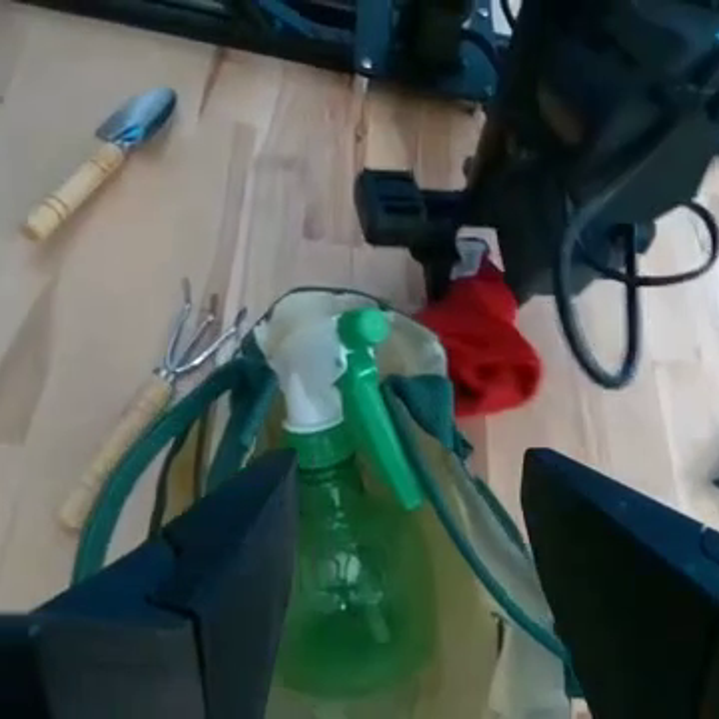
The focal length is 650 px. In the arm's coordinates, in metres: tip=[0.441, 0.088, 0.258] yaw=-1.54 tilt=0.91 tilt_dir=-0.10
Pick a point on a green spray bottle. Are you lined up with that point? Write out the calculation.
Green spray bottle: pixel (346, 540)
Going straight down, the gripper lands at: (318, 618)
Error right in the picture ~ 0.009 m
Error up in the picture ~ 0.028 m
Picture right, in the arm's axes = (cos(yaw), sin(yaw)) = (cos(-1.54), sin(-1.54)) = (0.031, -1.000)
Picture up, in the arm's axes = (-sin(yaw), cos(yaw)) = (1.000, 0.031)
Move = error right * picture right + error up * picture up = 0.009 * (0.031, -1.000) + 0.028 * (1.000, 0.031) = (0.028, -0.008) m
Goal = tip + move = (0.441, 0.088) + (0.028, -0.008) = (0.469, 0.080) m
Length of the move = sqrt(0.028**2 + (-0.008)**2) = 0.029 m
Lined up (within 0.02 m)? 0.029 >= 0.02, so no
